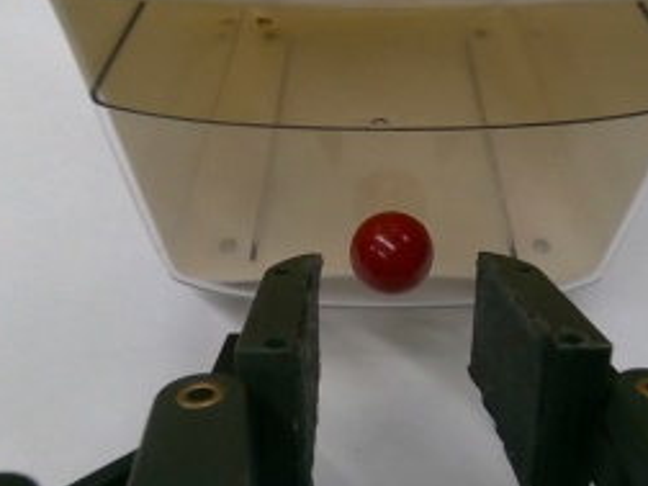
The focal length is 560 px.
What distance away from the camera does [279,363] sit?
0.237ft

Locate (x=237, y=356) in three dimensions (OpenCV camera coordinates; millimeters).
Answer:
(-11, 15, 73)

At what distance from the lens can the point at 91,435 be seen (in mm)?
153

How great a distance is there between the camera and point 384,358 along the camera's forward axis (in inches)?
6.41

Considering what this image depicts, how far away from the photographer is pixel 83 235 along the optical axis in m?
0.203

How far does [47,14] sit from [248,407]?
0.320m

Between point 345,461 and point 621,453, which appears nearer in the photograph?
point 621,453

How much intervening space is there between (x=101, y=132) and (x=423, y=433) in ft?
0.599

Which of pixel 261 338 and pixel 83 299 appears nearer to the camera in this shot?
pixel 261 338

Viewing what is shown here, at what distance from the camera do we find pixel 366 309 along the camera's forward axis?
173 mm

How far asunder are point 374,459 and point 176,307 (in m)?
0.078

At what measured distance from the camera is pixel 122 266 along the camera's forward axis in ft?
0.631

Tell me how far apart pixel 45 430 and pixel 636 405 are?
0.148 metres

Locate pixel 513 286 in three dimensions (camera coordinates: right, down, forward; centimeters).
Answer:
(3.0, 0.7, 8.6)

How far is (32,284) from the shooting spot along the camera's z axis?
18.9cm

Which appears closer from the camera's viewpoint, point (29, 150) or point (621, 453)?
point (621, 453)

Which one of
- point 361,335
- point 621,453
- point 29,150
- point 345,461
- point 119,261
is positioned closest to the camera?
point 621,453

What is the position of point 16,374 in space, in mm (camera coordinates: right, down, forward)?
(-90, 39, 166)

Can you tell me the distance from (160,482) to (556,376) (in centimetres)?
4.9

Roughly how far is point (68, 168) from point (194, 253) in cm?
9.7

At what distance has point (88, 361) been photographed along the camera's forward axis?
0.168 metres

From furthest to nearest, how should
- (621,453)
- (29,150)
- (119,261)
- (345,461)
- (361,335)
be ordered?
(29,150), (119,261), (361,335), (345,461), (621,453)

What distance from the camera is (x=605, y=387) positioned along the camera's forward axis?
70 mm
